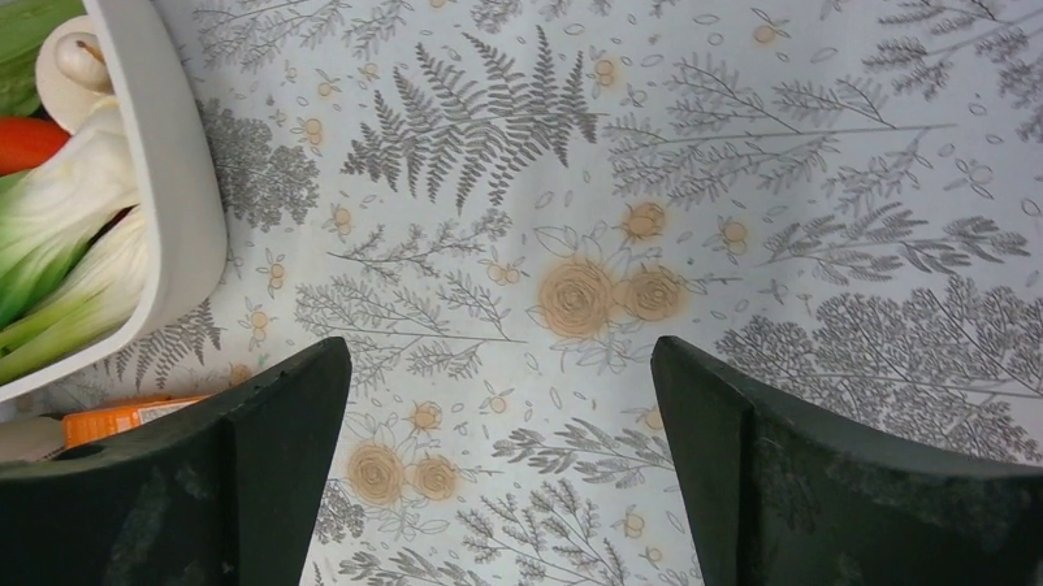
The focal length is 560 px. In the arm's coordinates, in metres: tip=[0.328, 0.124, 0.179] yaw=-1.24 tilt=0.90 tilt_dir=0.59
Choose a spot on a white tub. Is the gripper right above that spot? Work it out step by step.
White tub: pixel (182, 205)
Going straight down, the gripper lands at: (599, 309)
Error right in the image ≈ -0.226 m
Error up in the image ≈ 0.060 m
Image right, in the arm's axes = (cos(yaw), sin(yaw)) = (cos(-1.24), sin(-1.24)) = (0.325, -0.946)
Image up, in the arm's axes = (-sin(yaw), cos(yaw)) = (0.946, 0.325)
Move = error right · image right + error up · image up = -0.226 · (0.325, -0.946) + 0.060 · (0.946, 0.325) = (-0.017, 0.233) m
Target = tip + move = (0.328, 0.124) + (-0.017, 0.233) = (0.311, 0.357) m
Length of the move = √((-0.017)² + 0.233²) = 0.234 m
Lined up (within 0.02 m)? 0.234 ≥ 0.02, so no
